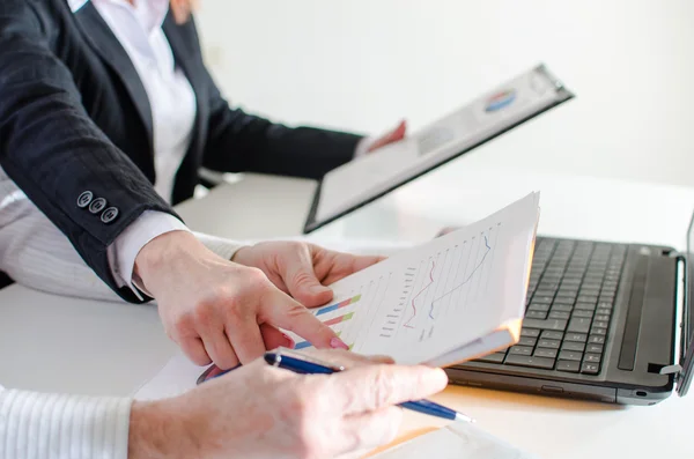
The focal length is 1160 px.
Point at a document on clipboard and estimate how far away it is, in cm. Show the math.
Position in the image: (434, 143)
Edges: (304, 227), (559, 81)
Apparent size = √((559 - 304)² + (227 - 81)²) = 294 px
Real size ≈ 26.8 cm
Distance = focal length · real size / apparent size = 1160 · 26.8 / 294 = 105.7 cm
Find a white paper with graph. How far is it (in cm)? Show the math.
Position in the image: (441, 293)
Edges: (297, 348), (531, 253)
Apparent size = √((531 - 297)² + (348 - 253)²) = 253 px
Real size ≈ 15.5 cm
Distance = focal length · real size / apparent size = 1160 · 15.5 / 253 = 71.1 cm
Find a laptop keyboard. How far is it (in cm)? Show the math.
Position in the image: (567, 306)
Edges: (540, 368), (595, 243)
Apparent size = √((595 - 540)² + (368 - 243)²) = 137 px
Real size ≈ 9.8 cm
Distance = focal length · real size / apparent size = 1160 · 9.8 / 137 = 83.0 cm
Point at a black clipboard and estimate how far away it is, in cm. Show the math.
Position in the image: (421, 172)
Edges: (303, 230), (567, 89)
Apparent size = √((567 - 303)² + (230 - 89)²) = 299 px
Real size ≈ 26.2 cm
Distance = focal length · real size / apparent size = 1160 · 26.2 / 299 = 101.6 cm
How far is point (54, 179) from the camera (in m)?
0.847
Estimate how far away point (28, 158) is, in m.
0.862
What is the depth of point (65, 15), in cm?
101.5
